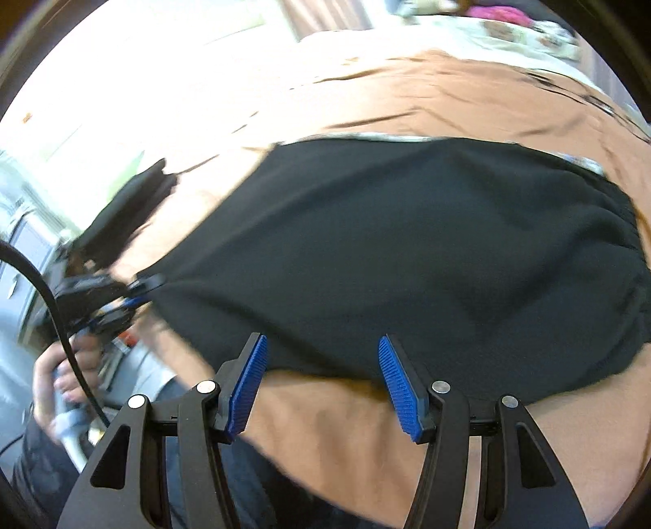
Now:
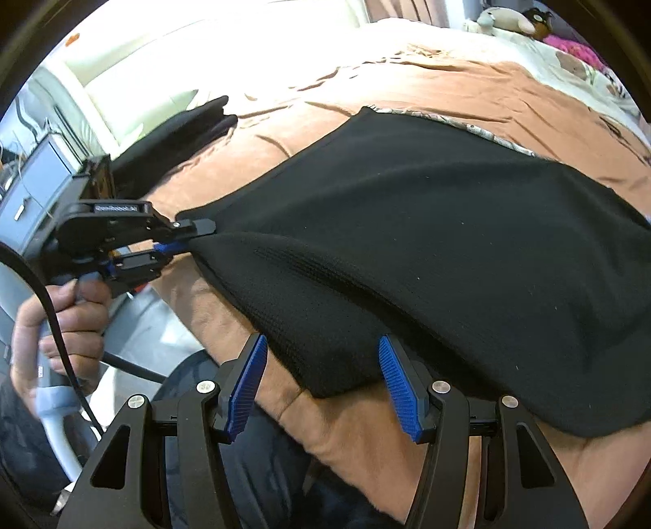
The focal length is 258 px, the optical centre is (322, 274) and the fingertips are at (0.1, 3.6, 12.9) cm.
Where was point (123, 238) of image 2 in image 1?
[100, 300]
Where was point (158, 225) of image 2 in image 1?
[121, 288]
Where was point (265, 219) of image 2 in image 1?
[203, 263]
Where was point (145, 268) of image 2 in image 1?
[119, 321]
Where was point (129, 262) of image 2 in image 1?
[108, 317]
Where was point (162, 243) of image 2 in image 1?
[130, 297]
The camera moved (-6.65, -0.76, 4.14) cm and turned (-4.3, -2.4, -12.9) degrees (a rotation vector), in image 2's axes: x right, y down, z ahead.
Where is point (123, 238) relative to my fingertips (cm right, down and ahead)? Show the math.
Match in image 1: (100, 300)
Lens distortion: too large to triangulate
Depth by eye ~ 15.5 cm
Right of the camera ~ -15.5 cm
Down from the camera ~ -2.9 cm
Offset = (right, down, depth) - fingertips = (-15.5, -2.9, 15.5) - (0.1, 3.6, 12.9) = (-15.6, -6.5, 2.6) cm
Between the fingers? no
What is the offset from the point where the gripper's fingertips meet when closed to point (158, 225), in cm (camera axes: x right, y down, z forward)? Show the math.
Match in image 1: (121, 288)
Lens distortion: too large to triangulate
Depth by eye ~ 17.0 cm
Right of the camera ~ -12.9 cm
Down from the camera ~ -3.9 cm
Offset = (right, down, depth) - fingertips = (-12.9, -3.9, 17.0) - (0.1, 3.6, 12.9) = (-13.0, -7.5, 4.1) cm
Between the fingers? no
